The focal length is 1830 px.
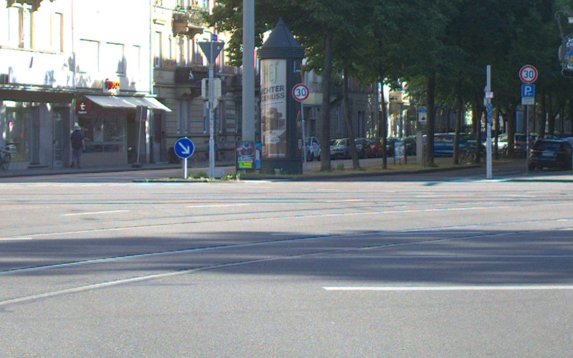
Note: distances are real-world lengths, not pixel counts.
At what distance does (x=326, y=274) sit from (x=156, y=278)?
5.38ft

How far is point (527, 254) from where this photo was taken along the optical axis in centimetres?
1946

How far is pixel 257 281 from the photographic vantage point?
16125mm

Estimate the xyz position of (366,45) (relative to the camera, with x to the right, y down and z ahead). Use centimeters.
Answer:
(318, -529, 7291)

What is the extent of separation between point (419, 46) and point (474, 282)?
205 ft

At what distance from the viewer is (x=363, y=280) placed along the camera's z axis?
54.3 ft

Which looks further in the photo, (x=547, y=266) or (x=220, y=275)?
(x=547, y=266)

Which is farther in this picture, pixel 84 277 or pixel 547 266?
pixel 547 266

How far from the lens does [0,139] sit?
7619cm

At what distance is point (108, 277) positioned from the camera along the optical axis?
53.7ft

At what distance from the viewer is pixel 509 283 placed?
1639 cm

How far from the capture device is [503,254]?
1942 centimetres

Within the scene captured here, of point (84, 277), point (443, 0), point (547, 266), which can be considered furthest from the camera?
point (443, 0)

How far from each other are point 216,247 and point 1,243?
2484 mm

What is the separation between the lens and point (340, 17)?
66234mm

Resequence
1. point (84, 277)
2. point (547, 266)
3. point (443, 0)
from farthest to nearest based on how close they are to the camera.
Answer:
point (443, 0)
point (547, 266)
point (84, 277)

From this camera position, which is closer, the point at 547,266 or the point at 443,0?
the point at 547,266

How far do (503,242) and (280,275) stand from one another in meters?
5.11

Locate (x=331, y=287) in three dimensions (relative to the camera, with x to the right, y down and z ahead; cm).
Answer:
(38, 92, 1572)

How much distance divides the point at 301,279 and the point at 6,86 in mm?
61726

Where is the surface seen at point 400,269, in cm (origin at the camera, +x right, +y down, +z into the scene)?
(109, 86, 1758)

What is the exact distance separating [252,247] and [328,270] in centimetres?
297

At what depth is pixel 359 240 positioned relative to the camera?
21.4m
